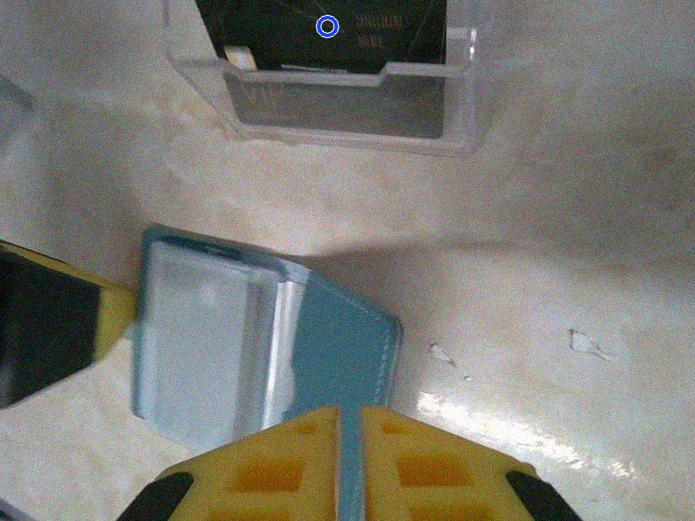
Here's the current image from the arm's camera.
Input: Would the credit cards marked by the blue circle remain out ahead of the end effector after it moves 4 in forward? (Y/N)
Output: N.
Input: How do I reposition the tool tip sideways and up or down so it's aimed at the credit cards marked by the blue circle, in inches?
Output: 0.3 left, 3.2 up
